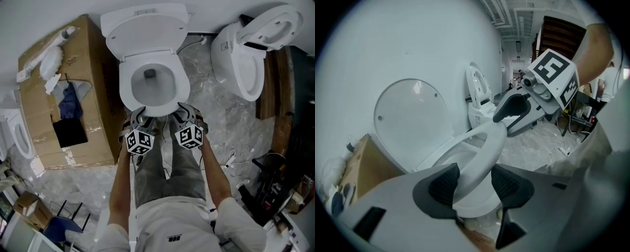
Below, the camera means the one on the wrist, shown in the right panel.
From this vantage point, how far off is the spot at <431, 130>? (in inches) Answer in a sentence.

The range from the camera to the spot at <431, 130> is 14.3 inches.

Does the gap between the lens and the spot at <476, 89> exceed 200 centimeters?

no

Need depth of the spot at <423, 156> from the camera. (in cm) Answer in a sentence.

Seen from the camera, the spot at <423, 156> lies at a depth of 32.9 centimeters.

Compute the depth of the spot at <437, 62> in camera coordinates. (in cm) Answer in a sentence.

From where the picture was taken, the spot at <437, 62> is about 48.5 centimeters away.

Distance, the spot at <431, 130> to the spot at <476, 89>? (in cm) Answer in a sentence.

In the real scene, the spot at <431, 130> and the spot at <476, 89> are separated by 62.0 centimeters, point to point.

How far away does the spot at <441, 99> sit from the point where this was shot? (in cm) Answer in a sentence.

The spot at <441, 99> appears at a camera distance of 38.4 centimeters.

